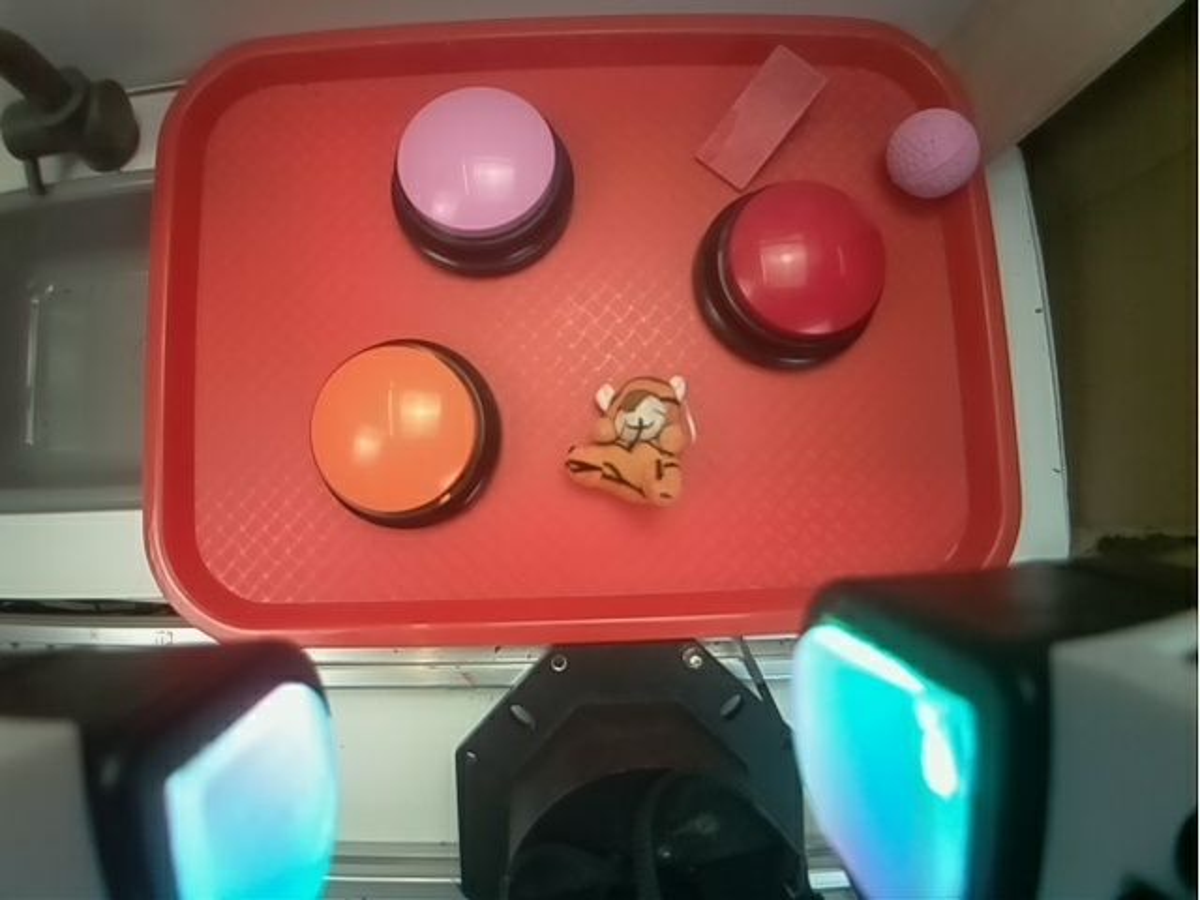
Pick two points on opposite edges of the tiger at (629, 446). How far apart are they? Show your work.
Real size ≈ 5.3 cm
Edge pixels: (620, 495), (644, 377)
Size in pixels = √((644 - 620)² + (495 - 377)²) = 120 px
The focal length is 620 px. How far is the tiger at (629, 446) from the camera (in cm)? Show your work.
Depth = focal length × real size / size in pixels = 620 × 5.3 / 120 = 27.4 cm
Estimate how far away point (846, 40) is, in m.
0.295
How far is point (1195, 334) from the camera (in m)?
0.237
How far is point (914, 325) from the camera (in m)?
0.303
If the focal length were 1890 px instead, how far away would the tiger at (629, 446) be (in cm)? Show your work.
Depth = focal length × real size / size in pixels = 1890 × 5.3 / 120 = 83.5 cm
